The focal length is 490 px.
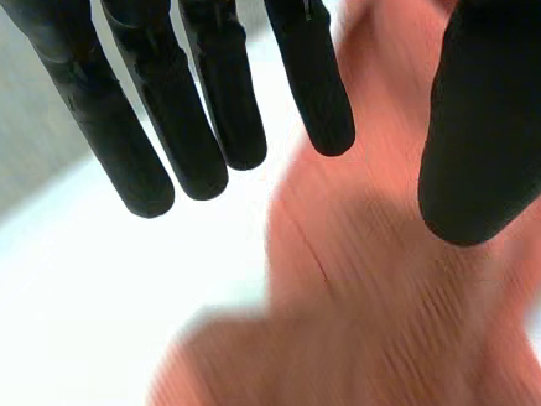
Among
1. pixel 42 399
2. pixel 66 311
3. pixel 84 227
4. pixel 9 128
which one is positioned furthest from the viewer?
pixel 9 128

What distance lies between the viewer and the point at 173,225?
0.42 metres

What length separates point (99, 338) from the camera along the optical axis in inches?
13.42

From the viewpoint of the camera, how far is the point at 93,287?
0.40 metres

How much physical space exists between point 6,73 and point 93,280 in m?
0.40

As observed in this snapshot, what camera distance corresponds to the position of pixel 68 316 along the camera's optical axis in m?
0.39

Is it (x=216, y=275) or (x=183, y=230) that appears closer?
(x=216, y=275)

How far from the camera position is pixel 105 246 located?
1.465 feet

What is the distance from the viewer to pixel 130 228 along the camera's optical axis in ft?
1.48

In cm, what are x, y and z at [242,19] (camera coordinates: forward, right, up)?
(75.2, -4.3, 27.9)

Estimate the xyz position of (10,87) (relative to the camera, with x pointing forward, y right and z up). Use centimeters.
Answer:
(66.6, -34.8, 15.5)

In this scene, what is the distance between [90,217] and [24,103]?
25.8 cm

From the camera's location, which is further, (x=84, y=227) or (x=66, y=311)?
(x=84, y=227)

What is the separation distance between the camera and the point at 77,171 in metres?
0.70

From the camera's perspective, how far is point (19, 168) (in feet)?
2.30

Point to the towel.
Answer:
(386, 343)

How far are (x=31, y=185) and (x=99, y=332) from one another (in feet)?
1.47
